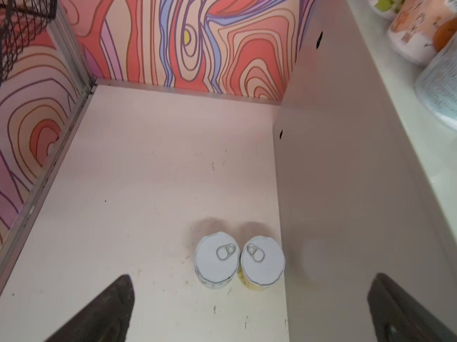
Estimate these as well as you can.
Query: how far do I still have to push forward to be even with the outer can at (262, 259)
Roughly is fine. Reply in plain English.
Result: To be level with the outer can at (262, 259), the gripper must still advance 0.22 m.
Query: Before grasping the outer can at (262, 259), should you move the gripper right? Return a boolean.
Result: true
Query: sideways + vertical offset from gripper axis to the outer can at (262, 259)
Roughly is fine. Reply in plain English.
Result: To line the gripper up with the outer can at (262, 259) in its own frame, it should move 0.03 m right and 0.24 m down.
